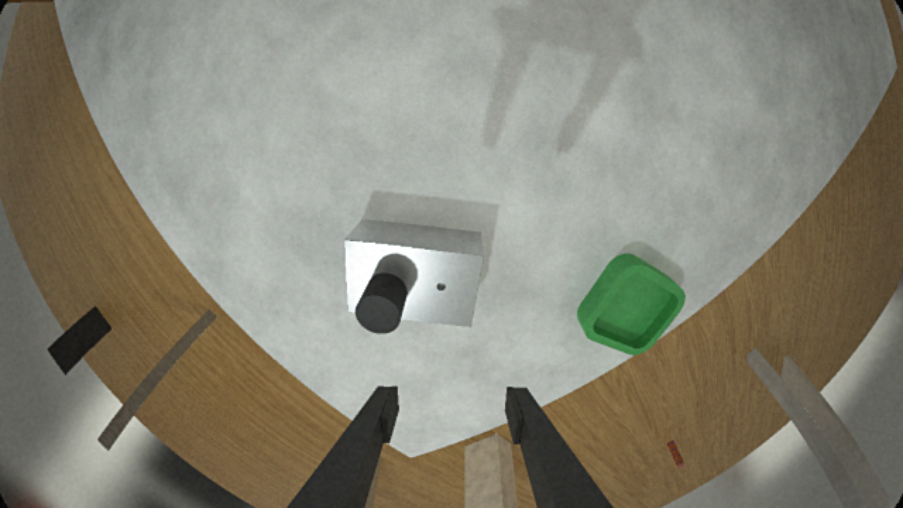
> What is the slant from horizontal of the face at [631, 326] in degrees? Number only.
0
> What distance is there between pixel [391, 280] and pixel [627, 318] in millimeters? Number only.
203
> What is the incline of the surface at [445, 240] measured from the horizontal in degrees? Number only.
90
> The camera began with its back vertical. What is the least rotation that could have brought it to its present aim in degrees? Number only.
65
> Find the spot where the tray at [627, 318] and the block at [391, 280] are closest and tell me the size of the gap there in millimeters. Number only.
93
